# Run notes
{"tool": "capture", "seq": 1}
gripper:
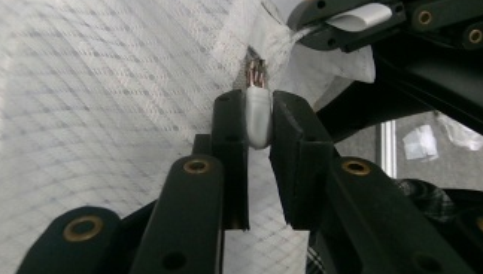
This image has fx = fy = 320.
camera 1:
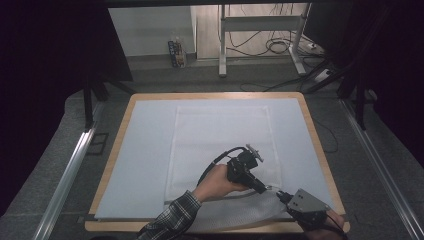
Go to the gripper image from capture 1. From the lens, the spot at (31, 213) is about 12.4 centimeters away.
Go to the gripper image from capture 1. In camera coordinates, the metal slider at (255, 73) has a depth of 13.2 centimeters.
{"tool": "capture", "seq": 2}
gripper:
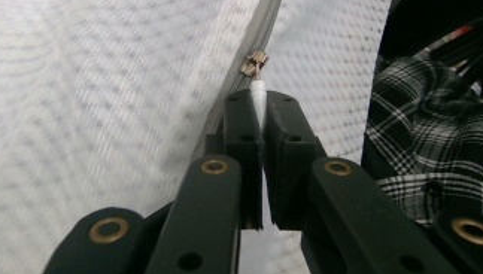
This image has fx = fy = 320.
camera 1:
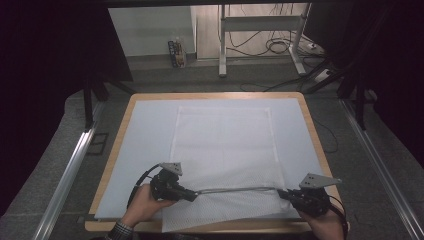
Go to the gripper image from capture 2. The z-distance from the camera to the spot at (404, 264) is 5.4 centimeters.
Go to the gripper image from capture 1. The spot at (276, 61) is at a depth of 14.3 centimeters.
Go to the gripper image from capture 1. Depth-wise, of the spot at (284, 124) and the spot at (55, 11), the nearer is the spot at (284, 124).
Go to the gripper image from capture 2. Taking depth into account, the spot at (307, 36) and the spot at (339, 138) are 5.7 centimeters apart.
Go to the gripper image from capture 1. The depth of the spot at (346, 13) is 12.1 centimeters.
